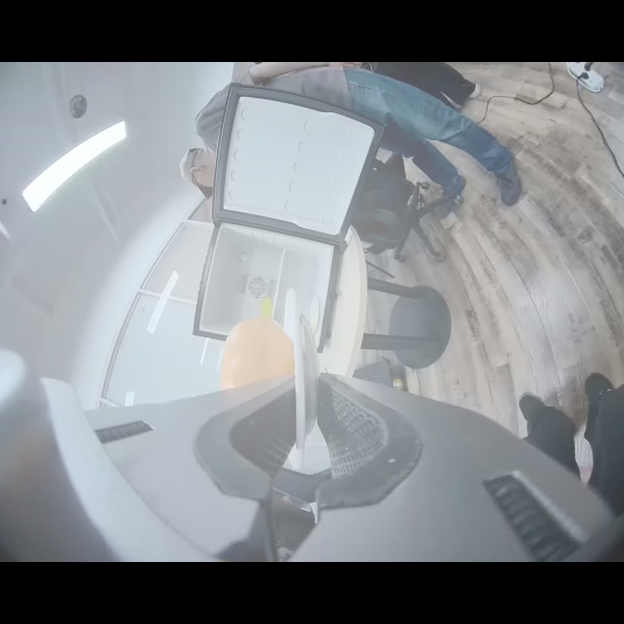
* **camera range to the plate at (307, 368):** 0.104 m.
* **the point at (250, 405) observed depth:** 0.073 m.
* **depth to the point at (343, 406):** 0.088 m.
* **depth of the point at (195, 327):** 0.535 m.
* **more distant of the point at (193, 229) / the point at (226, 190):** The point at (193, 229).
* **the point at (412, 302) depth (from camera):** 1.114 m.
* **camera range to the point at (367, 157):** 0.361 m.
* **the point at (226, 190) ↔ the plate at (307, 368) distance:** 0.575 m.
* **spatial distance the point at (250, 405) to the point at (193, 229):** 2.691 m.
